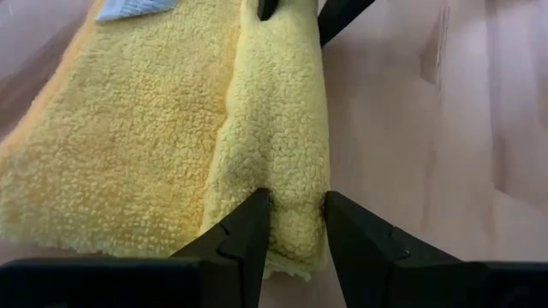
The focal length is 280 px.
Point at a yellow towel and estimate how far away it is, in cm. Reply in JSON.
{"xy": [174, 121], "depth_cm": 11.7}
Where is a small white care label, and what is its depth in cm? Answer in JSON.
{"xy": [115, 13], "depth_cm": 13.1}
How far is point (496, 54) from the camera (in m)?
0.18
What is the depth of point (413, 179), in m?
0.13
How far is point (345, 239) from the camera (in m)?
0.08
